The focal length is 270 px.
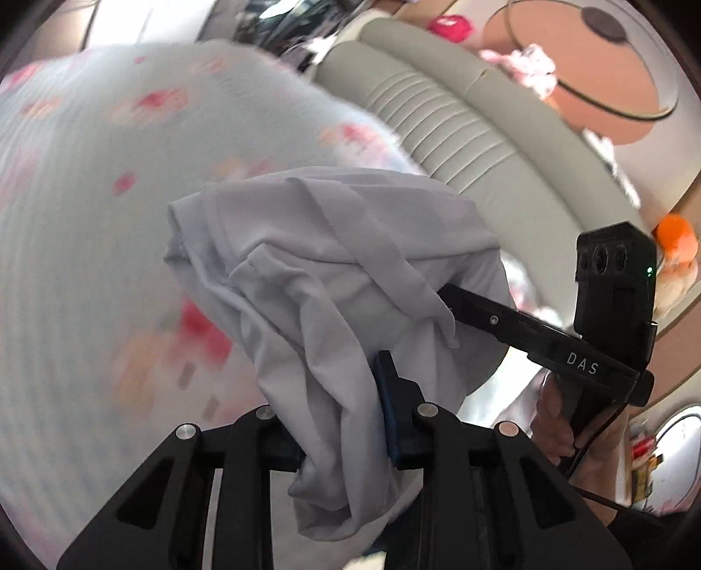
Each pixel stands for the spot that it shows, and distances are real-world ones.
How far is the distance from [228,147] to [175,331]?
380mm

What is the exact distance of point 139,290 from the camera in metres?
0.226

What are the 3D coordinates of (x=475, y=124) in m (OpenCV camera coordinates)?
(0.394, -0.502, 0.628)

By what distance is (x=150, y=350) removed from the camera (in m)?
0.204

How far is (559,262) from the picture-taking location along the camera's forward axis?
52.9 centimetres

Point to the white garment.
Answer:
(333,280)

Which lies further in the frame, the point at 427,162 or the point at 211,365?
the point at 427,162

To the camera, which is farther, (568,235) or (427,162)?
(427,162)

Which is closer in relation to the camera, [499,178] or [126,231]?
[126,231]

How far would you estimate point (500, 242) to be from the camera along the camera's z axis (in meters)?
0.600

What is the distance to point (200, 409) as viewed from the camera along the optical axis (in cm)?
20.3

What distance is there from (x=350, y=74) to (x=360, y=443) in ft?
4.026

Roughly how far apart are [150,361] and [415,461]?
0.241 metres

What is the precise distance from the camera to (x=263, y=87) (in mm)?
586

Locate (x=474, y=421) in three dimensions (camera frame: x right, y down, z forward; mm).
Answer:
(183, 183, 317)

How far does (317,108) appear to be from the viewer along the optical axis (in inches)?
23.86

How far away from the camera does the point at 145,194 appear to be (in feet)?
0.934

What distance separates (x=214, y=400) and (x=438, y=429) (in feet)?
0.701
